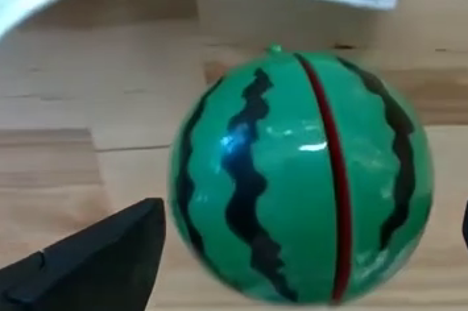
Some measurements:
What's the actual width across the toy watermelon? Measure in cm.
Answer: approximately 5.6 cm
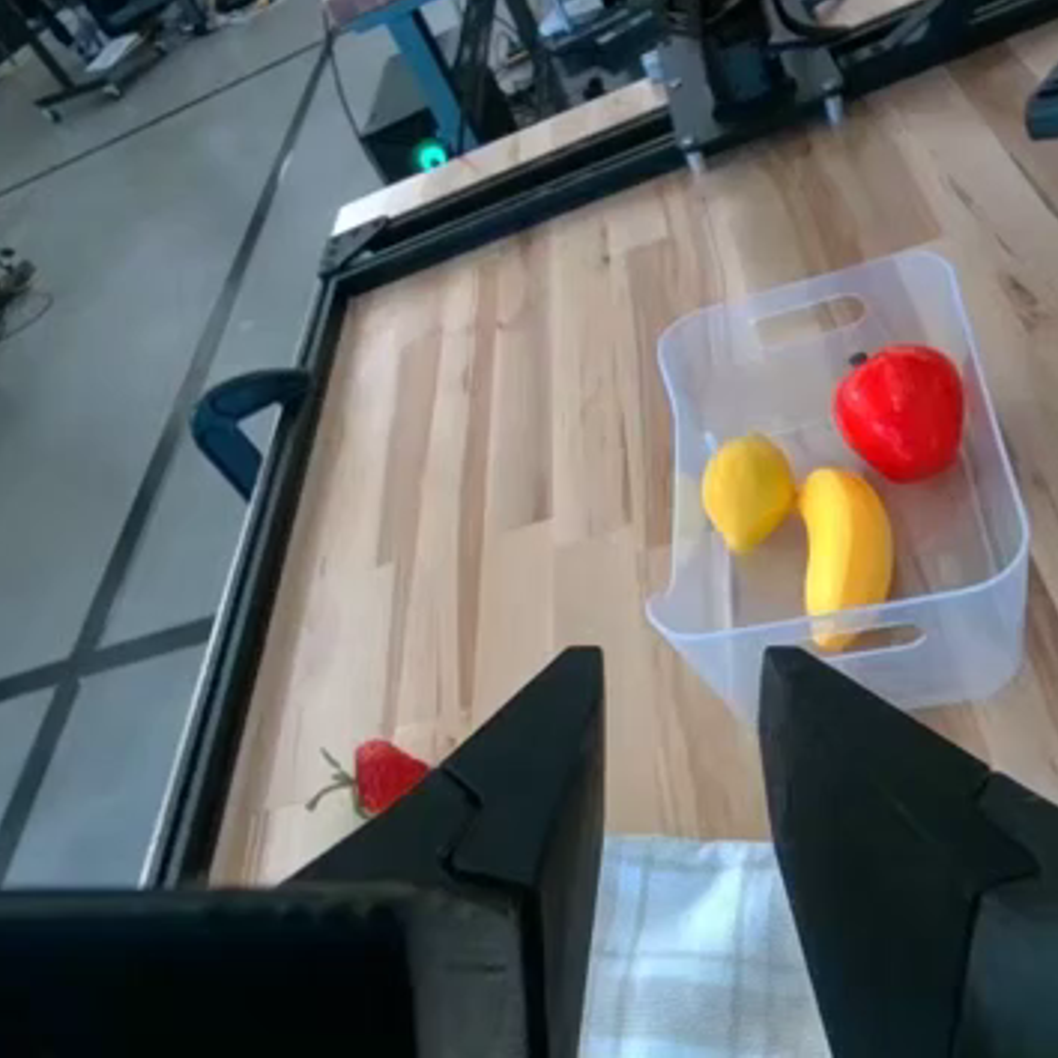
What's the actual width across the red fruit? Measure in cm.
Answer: approximately 5.9 cm
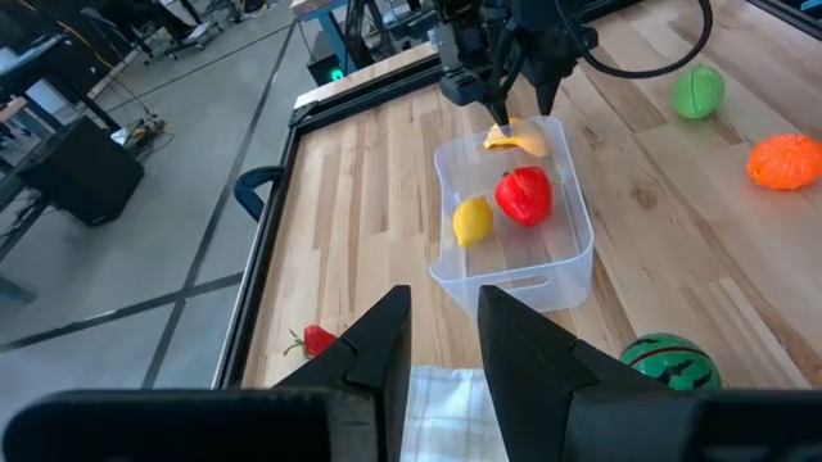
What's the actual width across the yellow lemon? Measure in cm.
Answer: approximately 4.7 cm
